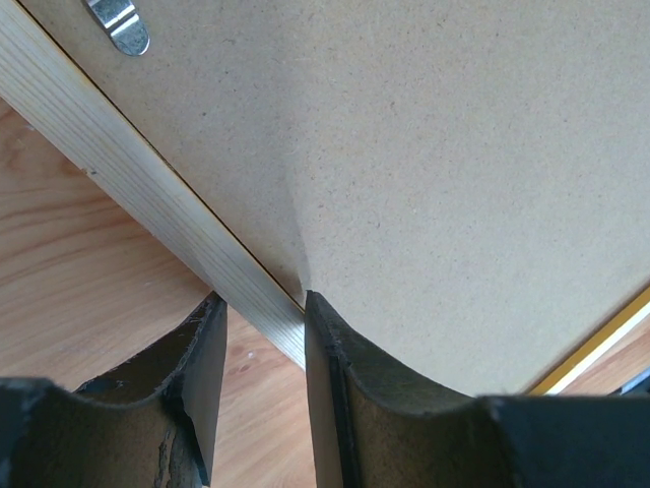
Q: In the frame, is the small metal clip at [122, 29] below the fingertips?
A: No.
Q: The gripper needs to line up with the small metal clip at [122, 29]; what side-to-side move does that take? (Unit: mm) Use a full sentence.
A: To line the gripper up with the small metal clip at [122, 29], it needs to move 33 millimeters left.
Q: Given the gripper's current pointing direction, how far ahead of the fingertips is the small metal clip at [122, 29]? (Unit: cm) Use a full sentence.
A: Moving straight along its axis, the tool tip reaches the level of the small metal clip at [122, 29] after 2.3 centimeters.
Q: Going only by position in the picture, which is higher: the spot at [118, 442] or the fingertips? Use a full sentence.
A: In the picture, the fingertips appear higher than the spot at [118, 442].
